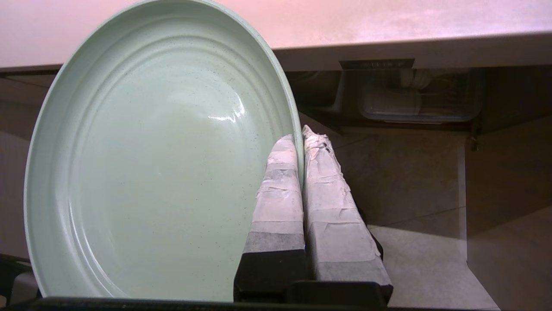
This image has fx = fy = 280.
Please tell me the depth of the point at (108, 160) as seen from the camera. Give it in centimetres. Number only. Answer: 18.6
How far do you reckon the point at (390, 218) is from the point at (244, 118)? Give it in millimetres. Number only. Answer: 1006
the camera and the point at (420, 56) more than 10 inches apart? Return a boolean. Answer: False
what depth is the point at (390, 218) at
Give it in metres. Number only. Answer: 1.030
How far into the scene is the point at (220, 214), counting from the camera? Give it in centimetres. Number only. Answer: 16.3
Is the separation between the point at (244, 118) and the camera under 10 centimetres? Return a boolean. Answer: False
